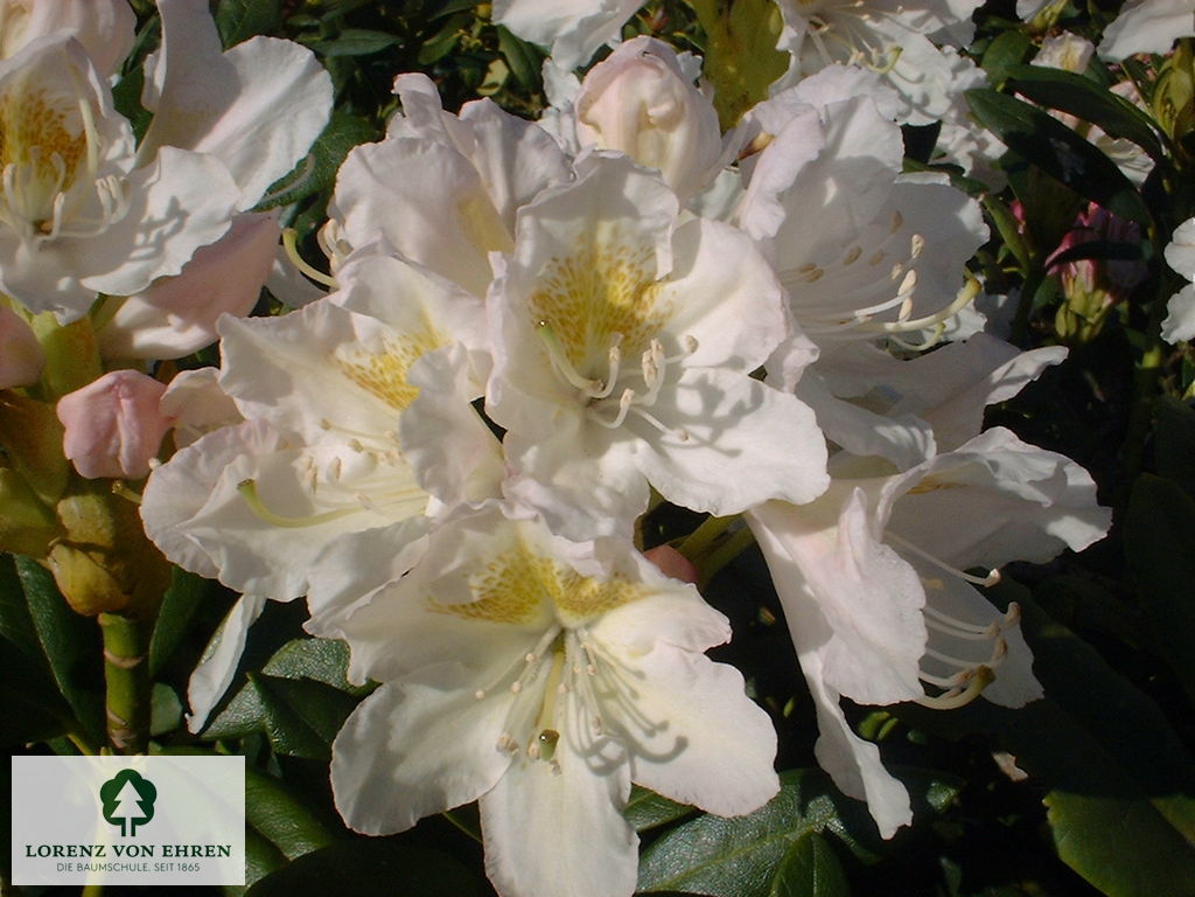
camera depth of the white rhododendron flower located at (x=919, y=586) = 27.3cm
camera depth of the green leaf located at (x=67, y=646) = 38.4cm
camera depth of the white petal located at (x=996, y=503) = 30.3cm
